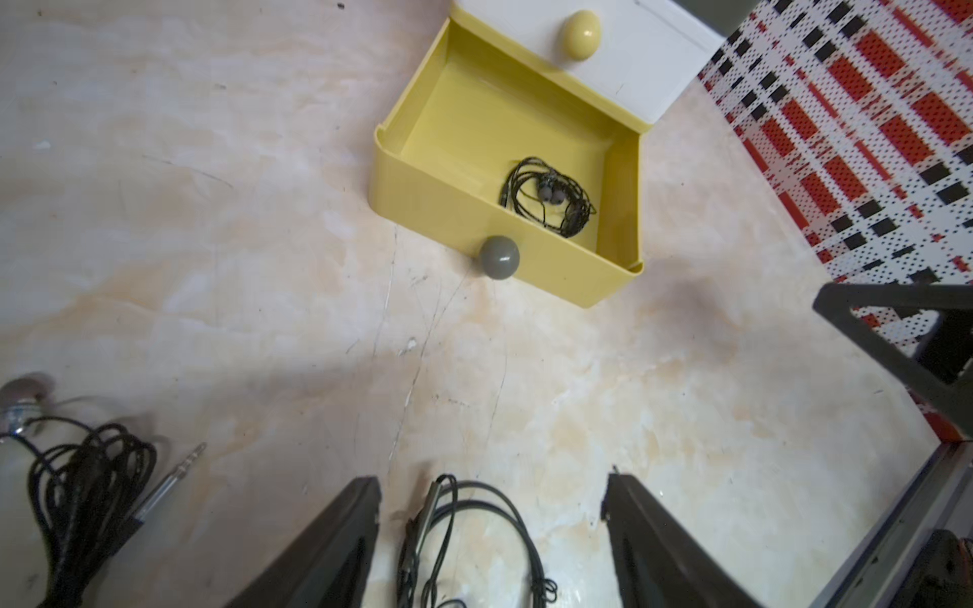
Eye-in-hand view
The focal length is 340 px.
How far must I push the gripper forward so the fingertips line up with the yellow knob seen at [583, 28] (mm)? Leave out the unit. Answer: 233
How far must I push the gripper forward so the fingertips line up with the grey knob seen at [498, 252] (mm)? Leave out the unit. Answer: 154
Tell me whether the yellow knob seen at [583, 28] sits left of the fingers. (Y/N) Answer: N
